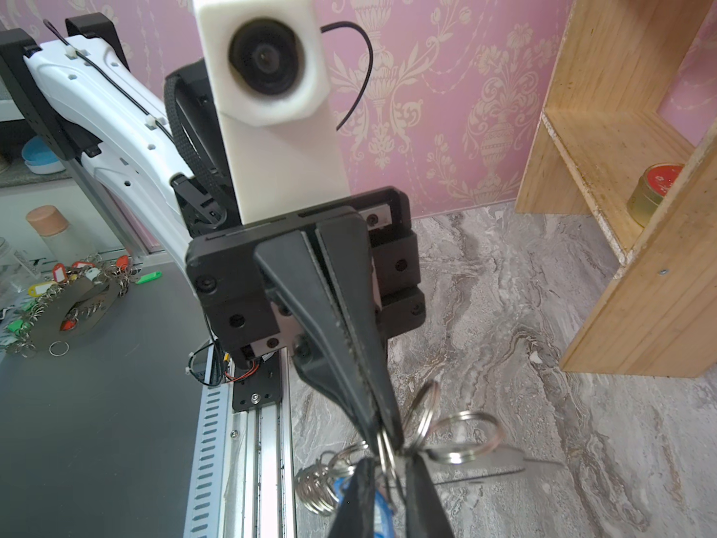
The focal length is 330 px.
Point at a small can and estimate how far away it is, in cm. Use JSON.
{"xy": [660, 176], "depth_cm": 39.0}
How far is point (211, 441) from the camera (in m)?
0.457
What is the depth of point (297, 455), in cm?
44.3
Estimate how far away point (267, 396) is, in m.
0.495
